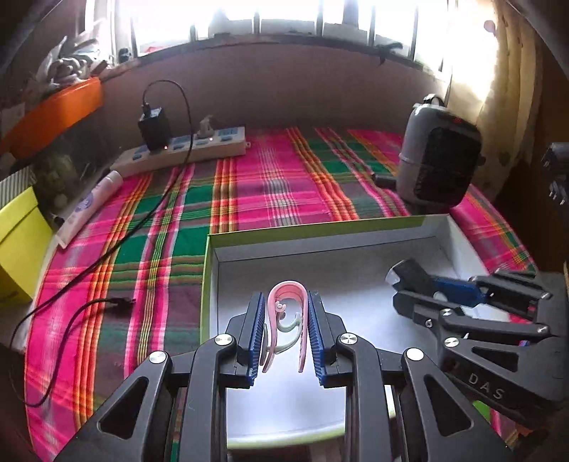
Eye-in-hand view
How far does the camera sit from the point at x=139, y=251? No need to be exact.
0.19 m
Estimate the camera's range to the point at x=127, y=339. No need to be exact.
0.13 m
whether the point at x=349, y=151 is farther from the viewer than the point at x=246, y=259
yes
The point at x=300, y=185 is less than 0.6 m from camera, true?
yes
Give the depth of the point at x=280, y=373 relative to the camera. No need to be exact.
0.13 m
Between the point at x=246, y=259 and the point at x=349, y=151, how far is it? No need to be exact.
0.28 m
